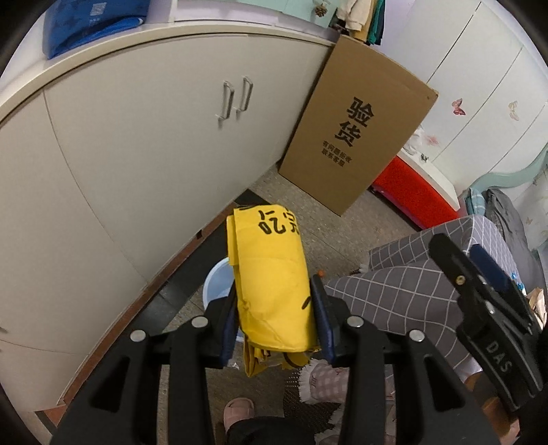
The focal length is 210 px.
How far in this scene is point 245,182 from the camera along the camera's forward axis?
907 millimetres

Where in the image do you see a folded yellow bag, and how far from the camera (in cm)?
(271,270), 9.9 cm

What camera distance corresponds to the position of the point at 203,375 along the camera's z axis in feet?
0.171

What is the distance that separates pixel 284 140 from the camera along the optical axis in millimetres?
962

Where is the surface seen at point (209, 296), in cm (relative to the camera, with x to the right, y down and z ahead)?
(-18.5, 18.9, 54.5)

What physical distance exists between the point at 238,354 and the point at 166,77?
809mm

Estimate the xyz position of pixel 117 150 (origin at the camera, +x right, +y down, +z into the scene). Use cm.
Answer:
(-25.3, -12.6, 25.0)

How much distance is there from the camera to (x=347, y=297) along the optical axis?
39.2 centimetres

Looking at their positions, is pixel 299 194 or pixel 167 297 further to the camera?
pixel 299 194

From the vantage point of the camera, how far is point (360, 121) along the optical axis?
0.738 meters

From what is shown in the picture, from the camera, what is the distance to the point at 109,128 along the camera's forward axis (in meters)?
0.209

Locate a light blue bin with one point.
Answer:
[215, 284]

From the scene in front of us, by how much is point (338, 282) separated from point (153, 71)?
0.525m

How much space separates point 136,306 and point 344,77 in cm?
116.9

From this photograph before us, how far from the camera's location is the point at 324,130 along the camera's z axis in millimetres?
855

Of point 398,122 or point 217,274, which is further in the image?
point 398,122

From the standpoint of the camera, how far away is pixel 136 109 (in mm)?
231

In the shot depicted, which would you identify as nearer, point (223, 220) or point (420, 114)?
point (420, 114)

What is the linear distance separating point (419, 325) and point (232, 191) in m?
0.779
